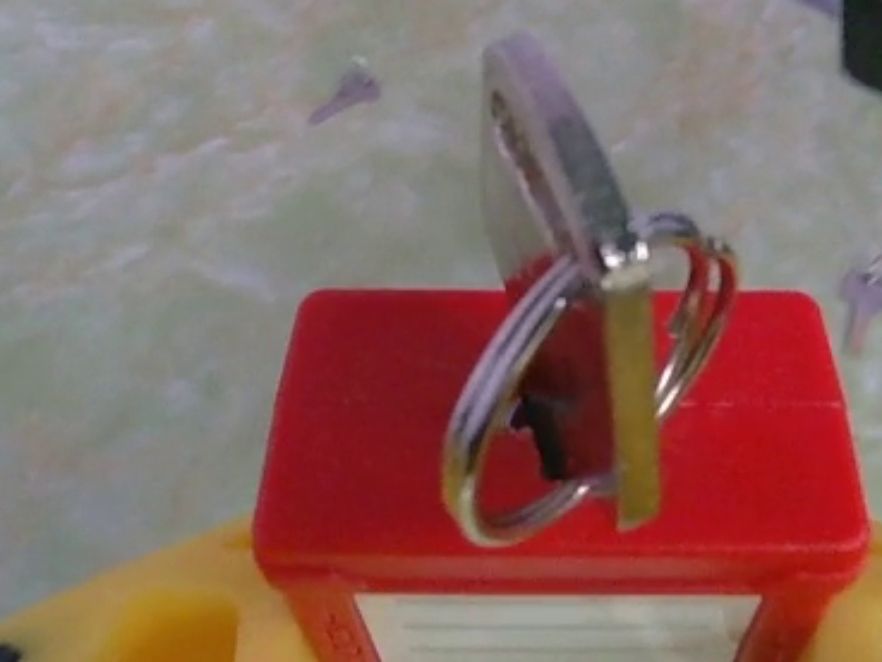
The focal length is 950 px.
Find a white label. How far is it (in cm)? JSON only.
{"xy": [461, 656], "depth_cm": 7.2}
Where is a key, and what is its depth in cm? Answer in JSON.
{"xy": [360, 87], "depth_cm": 48.6}
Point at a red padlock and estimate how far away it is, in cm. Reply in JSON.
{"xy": [657, 632], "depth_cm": 6.8}
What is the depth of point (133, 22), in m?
0.48
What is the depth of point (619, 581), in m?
0.06
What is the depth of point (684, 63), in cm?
55.4
